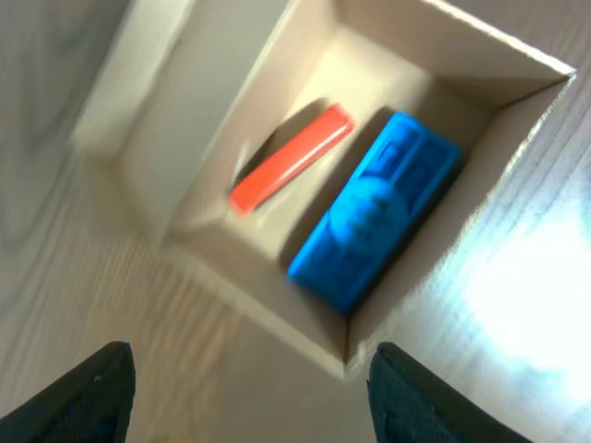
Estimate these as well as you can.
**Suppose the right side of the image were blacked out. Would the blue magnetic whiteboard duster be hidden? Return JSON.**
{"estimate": "yes"}

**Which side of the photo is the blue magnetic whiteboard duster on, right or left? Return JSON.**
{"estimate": "right"}

